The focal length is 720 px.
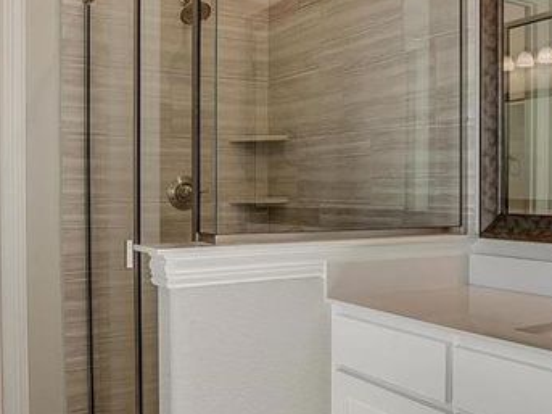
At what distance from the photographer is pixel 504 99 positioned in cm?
208

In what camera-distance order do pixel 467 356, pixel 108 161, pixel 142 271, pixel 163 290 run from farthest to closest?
pixel 108 161 → pixel 142 271 → pixel 163 290 → pixel 467 356

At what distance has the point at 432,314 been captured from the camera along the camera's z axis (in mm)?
1601

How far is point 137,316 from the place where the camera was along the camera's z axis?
2.37 meters

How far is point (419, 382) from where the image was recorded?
161cm

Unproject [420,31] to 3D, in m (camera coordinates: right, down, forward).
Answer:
(0.47, -0.56, 2.26)

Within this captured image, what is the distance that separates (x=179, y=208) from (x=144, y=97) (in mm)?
500

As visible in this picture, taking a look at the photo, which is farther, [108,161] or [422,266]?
[108,161]

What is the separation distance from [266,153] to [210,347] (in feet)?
1.81

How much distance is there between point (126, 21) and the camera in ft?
8.44

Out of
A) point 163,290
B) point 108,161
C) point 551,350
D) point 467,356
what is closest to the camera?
point 551,350

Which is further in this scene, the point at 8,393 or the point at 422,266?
the point at 8,393

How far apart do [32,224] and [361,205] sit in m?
1.38

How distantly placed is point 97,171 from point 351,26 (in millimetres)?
1186

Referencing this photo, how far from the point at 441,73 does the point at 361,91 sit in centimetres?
26

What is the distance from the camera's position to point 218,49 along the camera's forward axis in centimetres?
196

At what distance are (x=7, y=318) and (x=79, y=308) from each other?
26 centimetres

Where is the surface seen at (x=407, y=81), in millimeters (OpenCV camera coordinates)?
(427, -400, 2275)

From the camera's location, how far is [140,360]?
2.33 metres

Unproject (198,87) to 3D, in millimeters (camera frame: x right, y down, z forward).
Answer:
(-198, -320, 1998)

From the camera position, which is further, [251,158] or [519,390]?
[251,158]

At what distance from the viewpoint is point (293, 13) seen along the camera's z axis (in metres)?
2.12

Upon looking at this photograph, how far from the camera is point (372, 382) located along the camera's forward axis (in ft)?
5.84
